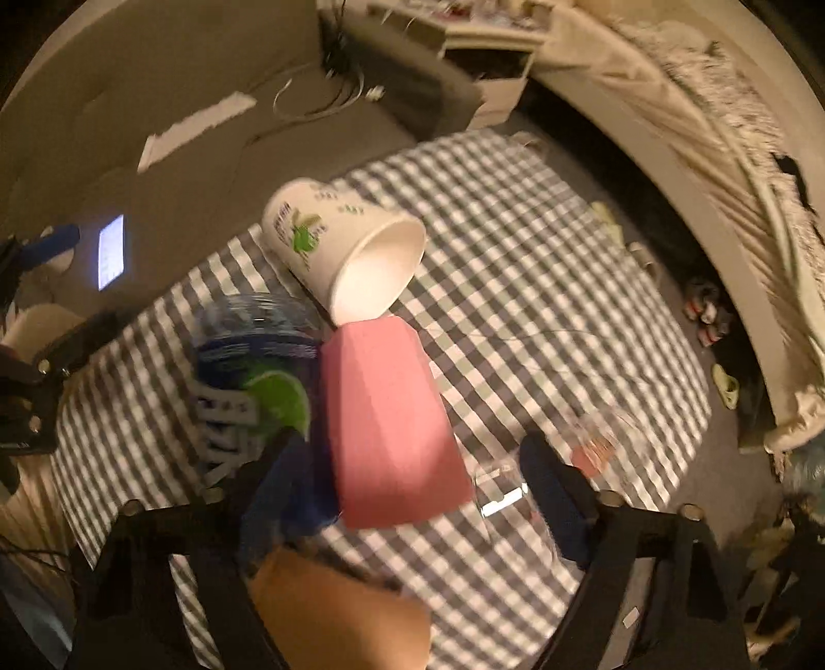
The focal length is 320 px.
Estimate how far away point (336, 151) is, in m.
0.50
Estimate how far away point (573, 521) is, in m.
0.07
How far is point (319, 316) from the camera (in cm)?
19.6
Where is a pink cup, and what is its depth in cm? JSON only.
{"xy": [396, 456], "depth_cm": 12.6}
